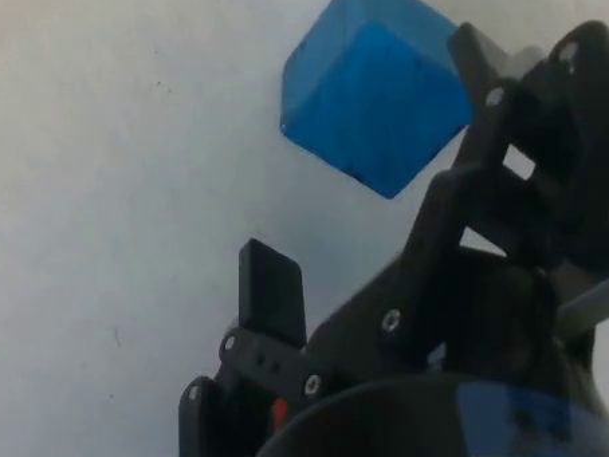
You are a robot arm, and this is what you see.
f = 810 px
Question: If I'm looking through this camera, how far away is the point at (x=160, y=64)?
Answer: about 31.3 cm

Question: Could you estimate how far the point at (x=118, y=109) is from the camera?
Answer: about 32.4 cm

Question: i need the depth for the point at (x=401, y=223)
Answer: about 36.0 cm

Question: Given the point at (x=322, y=282) and the point at (x=83, y=26), return the one closer to the camera.
Answer: the point at (x=83, y=26)

